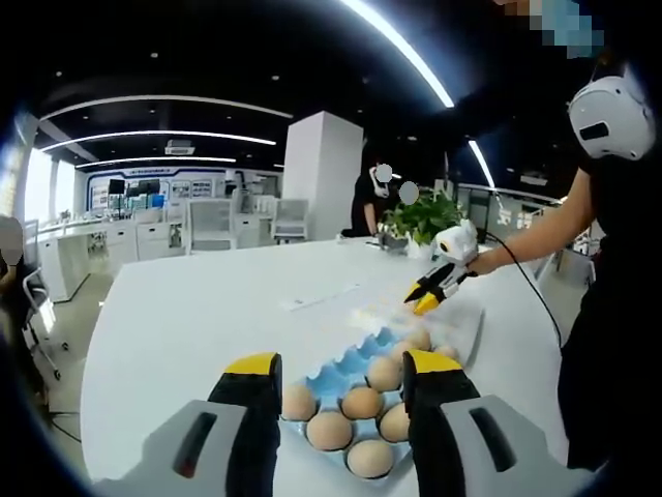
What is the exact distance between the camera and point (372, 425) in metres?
0.158

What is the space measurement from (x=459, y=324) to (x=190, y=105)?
477.7 cm

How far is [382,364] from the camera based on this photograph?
23.0cm

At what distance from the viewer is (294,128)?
12.070 feet

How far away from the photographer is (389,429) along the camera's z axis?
15.2 cm

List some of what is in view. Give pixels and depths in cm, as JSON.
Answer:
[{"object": "white tray", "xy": [468, 323], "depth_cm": 36.7}, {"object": "egg tray", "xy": [333, 377], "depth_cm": 23.9}, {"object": "potted plant", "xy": [419, 217], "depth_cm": 89.8}]

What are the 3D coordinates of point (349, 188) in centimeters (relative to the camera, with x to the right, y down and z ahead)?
(20.2, -110.1, 368.4)

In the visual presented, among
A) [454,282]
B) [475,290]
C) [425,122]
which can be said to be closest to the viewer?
[454,282]

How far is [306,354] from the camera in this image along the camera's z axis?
1.027ft

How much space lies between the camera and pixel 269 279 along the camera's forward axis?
2.048 feet

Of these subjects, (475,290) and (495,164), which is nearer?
(475,290)

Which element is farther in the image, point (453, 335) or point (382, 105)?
point (382, 105)

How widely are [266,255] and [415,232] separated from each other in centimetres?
65.2

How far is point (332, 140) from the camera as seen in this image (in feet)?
10.817

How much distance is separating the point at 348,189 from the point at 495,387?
369.3 centimetres

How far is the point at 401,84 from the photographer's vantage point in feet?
7.619

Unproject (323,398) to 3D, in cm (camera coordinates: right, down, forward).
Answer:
(-1.5, 15.6, 19.8)

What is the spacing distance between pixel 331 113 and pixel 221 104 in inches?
81.64
